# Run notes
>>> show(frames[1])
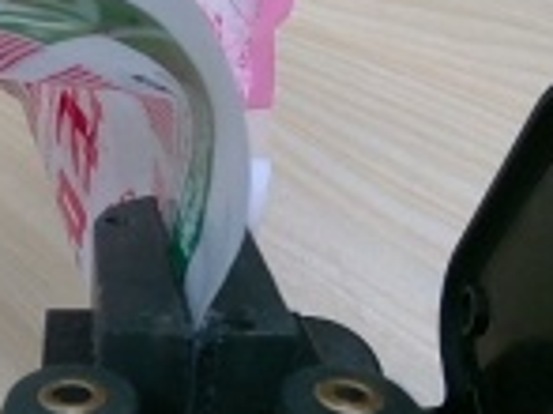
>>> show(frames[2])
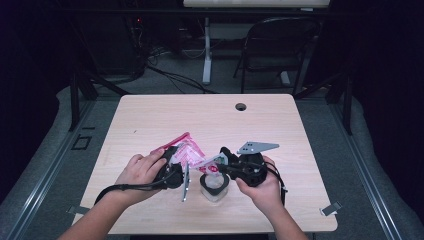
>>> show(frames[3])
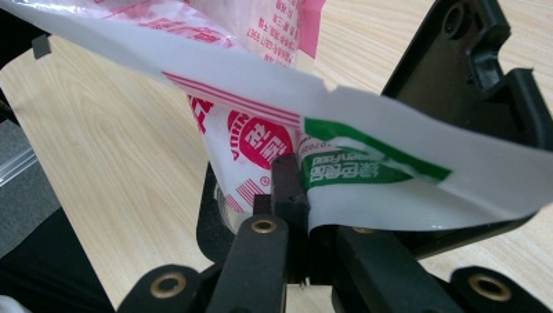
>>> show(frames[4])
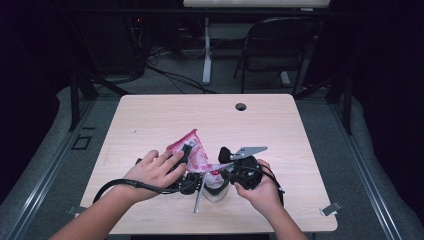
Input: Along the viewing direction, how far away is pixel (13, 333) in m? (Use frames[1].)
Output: 0.298 m
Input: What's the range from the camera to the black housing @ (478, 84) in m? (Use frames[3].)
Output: 0.061 m
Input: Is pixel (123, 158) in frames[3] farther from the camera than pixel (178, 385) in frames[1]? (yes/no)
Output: Yes
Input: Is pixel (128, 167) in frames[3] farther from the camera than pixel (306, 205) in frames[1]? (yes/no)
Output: No
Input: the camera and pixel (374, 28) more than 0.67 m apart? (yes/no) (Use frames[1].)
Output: No
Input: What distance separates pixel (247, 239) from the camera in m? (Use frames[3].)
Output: 0.068 m
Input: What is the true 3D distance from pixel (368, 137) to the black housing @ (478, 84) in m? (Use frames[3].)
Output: 0.023 m
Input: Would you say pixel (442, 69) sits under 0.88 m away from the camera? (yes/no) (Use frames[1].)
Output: Yes
